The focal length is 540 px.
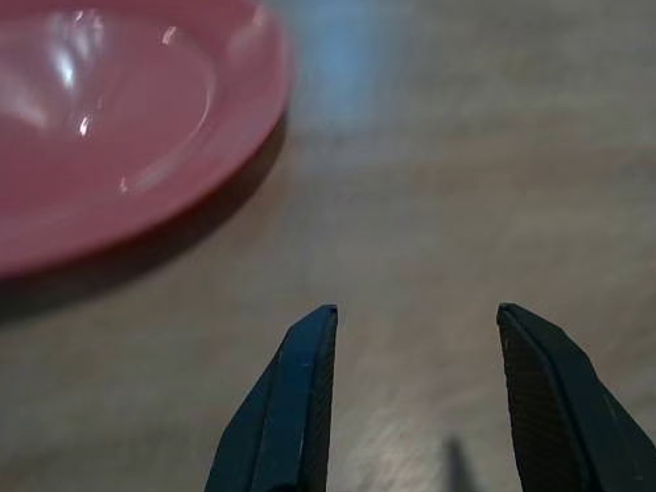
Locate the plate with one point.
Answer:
[67,100]

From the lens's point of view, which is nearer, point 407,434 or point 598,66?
point 407,434

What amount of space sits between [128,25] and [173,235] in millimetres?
128

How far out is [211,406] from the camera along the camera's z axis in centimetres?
13.4

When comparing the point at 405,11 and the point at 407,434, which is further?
the point at 405,11

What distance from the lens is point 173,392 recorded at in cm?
13.6

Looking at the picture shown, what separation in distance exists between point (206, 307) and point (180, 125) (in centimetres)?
8.4

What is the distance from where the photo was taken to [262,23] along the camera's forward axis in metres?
0.236

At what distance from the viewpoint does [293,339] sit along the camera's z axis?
0.090 metres

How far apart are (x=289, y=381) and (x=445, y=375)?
0.074 m

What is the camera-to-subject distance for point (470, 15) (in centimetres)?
28.3

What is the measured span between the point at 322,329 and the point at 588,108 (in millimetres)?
191

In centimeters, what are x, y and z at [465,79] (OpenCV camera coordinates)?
(6.3, -7.6, 23.9)

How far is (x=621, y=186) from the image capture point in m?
0.195

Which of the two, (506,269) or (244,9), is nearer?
(506,269)

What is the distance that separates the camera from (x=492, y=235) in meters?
0.176

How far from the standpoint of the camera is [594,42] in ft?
0.883

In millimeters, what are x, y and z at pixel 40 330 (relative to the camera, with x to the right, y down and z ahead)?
(-79, 23, 149)
